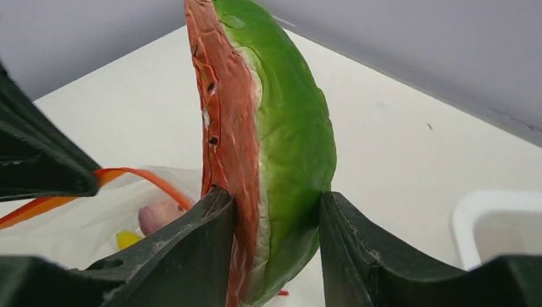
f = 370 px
Distance (the surface at (178, 61), the surface at (221, 266)) (mm): 669
Distance (the surface at (365, 152), the surface at (155, 101)) (mm): 351
Distance (the surface at (502, 99), the surface at (496, 2)) (mm): 156
farther one between the surface at (155, 101) and the surface at (496, 2): surface at (155, 101)
